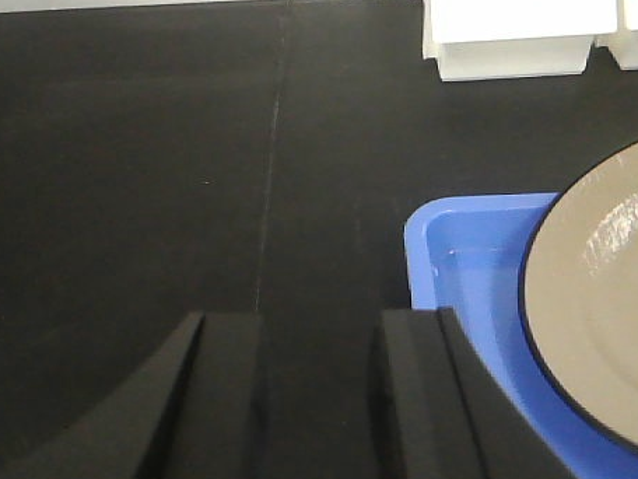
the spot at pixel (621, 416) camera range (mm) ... 329
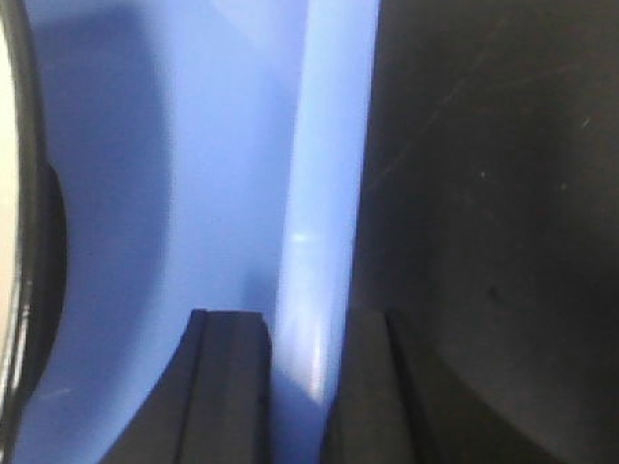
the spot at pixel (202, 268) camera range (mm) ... 201
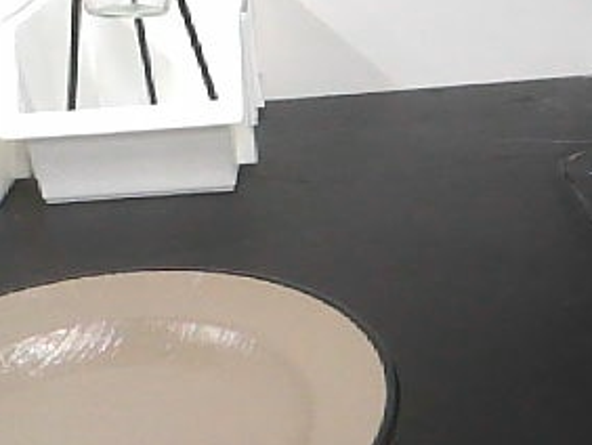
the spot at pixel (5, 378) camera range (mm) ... 424
